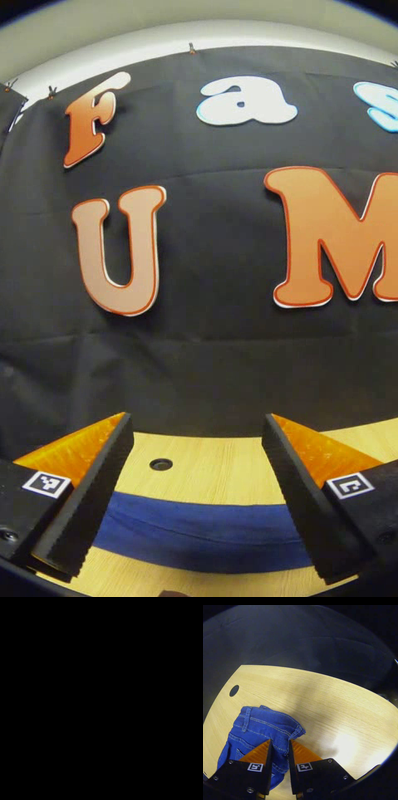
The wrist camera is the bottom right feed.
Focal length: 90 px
Can you measure the wooden table at <335, 702> to the spot at pixel <214, 679>? Use centimetres. Reply in plain English.
I get 42.7 centimetres.

The wooden table at <335, 702> — depth? Use centimetres. Reply in plain English.
15.1 centimetres, roughly.

Of the spot at pixel <258, 711> and the spot at pixel <267, 751>, which is a longer way from the camera? Reply in plain English.
the spot at pixel <258, 711>

Which is the far one, the spot at pixel <345, 666> or the spot at pixel <329, 719>? Reply in plain English.
The spot at pixel <345, 666>, it's more distant.

